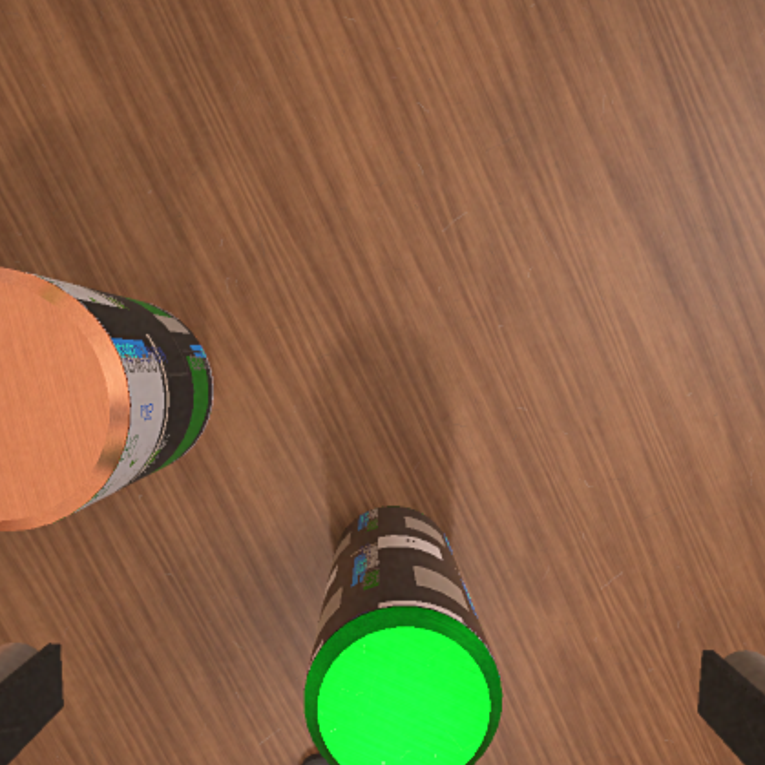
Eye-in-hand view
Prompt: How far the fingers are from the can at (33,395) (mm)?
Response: 136mm

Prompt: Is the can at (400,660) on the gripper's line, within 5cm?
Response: yes

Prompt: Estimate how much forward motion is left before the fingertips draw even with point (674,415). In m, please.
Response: 0.200m

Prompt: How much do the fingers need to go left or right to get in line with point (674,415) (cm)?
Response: 12.8cm right

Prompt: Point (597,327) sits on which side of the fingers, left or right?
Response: right

